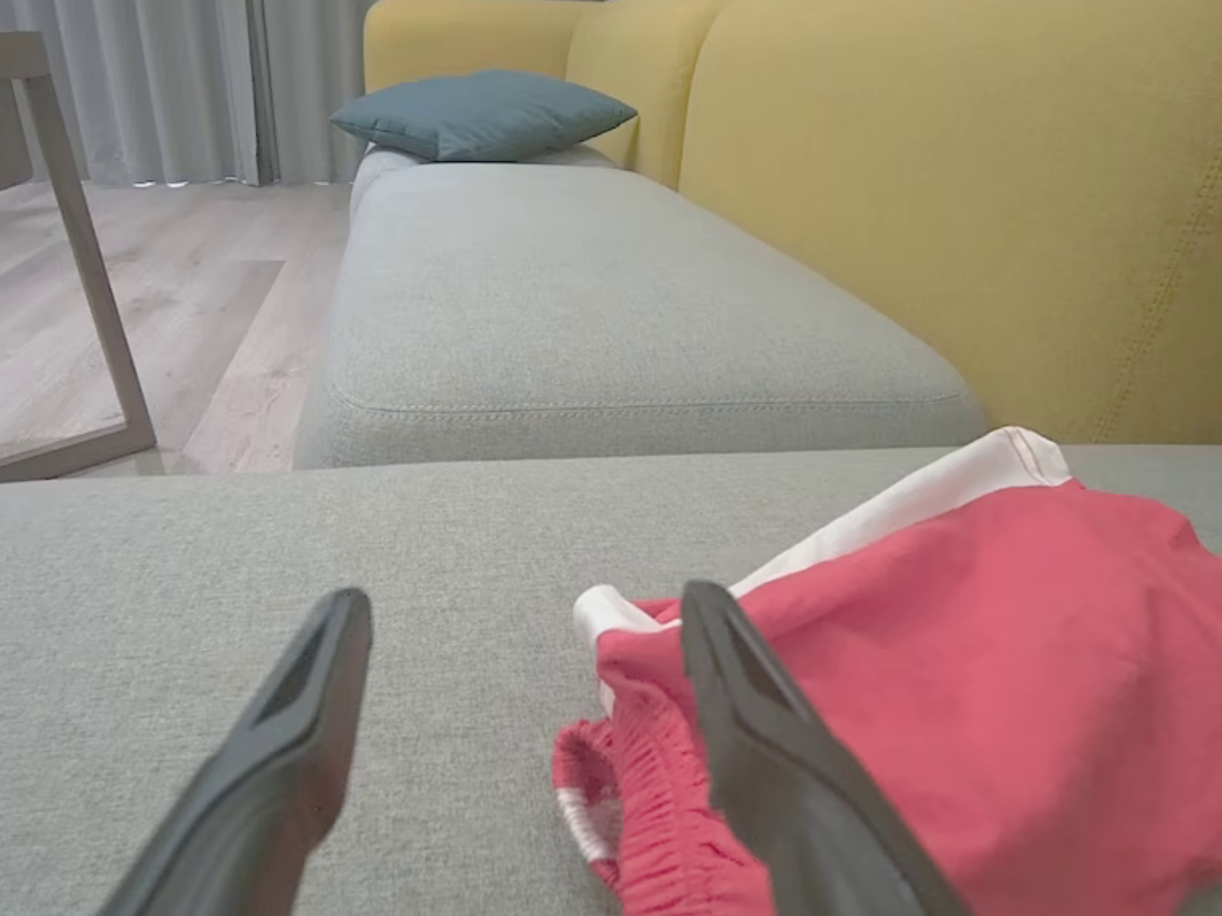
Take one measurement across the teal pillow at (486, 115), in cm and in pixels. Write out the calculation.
Real size ≈ 64.5 cm
Endpoints: (334, 115), (635, 115)
Apparent size = 635 - 334 = 301 px
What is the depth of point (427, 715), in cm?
24.7
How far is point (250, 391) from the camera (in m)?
1.422
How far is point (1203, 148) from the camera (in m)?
0.501
